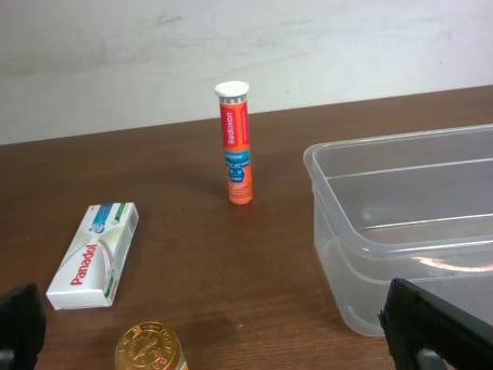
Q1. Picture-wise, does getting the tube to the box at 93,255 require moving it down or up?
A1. Down.

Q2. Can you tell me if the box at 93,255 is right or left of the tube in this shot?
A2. Left.

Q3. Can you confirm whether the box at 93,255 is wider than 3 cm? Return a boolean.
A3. True

